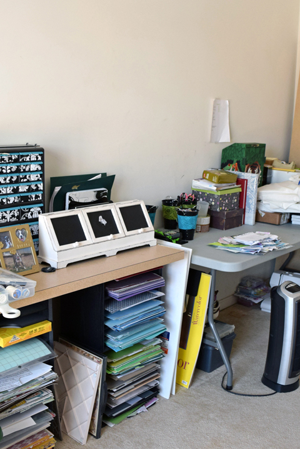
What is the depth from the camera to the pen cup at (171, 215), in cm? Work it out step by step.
Opposite edges: (170, 198), (170, 229)
True span parallel to the image plane ~ 18.0 cm
Span in the image = 229 - 198 = 31 px
Focal length ~ 420 px
Depth = focal length * true span / span in the image = 420 * 18.0 / 31 = 243.9 cm
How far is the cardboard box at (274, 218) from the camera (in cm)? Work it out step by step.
Opposite edges: (255, 216), (289, 219)
True span parallel to the image plane ~ 22.5 cm
Span in the image = sqrt((289 - 255)**2 + (219 - 216)**2) = 34 px
Depth = focal length * true span / span in the image = 420 * 22.5 / 34 = 277.9 cm
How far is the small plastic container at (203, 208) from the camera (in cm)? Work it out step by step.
Opposite edges: (201, 200), (201, 216)
True span parallel to the image plane ~ 9.8 cm
Span in the image = 216 - 200 = 16 px
Depth = focal length * true span / span in the image = 420 * 9.8 / 16 = 257.2 cm
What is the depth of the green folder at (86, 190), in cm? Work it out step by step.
Opposite edges: (50, 197), (112, 186)
True span parallel to the image plane ~ 29.4 cm
Span in the image = sqrt((112 - 50)**2 + (197 - 186)**2) = 63 px
Depth = focal length * true span / span in the image = 420 * 29.4 / 63 = 196.0 cm
